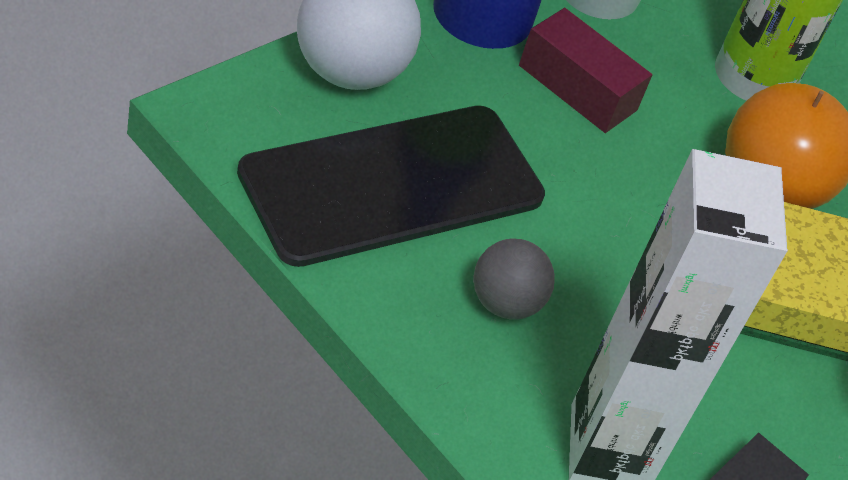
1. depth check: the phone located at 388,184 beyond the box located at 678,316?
Yes
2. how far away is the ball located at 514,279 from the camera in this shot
778 millimetres
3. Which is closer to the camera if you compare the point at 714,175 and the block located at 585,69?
The point at 714,175
